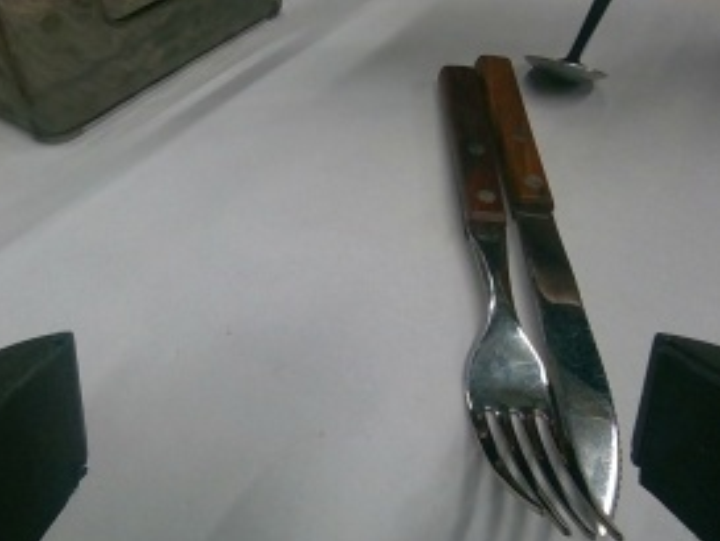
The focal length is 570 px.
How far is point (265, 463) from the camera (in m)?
0.139
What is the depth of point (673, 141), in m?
0.237
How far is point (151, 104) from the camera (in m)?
0.231
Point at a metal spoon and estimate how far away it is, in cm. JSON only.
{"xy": [568, 69], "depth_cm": 24.6}
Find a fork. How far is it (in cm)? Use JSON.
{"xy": [505, 373], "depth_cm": 15.5}
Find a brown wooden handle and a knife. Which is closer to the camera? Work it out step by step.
Brown wooden handle: pixel (460, 80), depth ≈ 23.6 cm
Knife: pixel (576, 370), depth ≈ 15.3 cm
Comparison: 15.3 < 23.6
Answer: knife
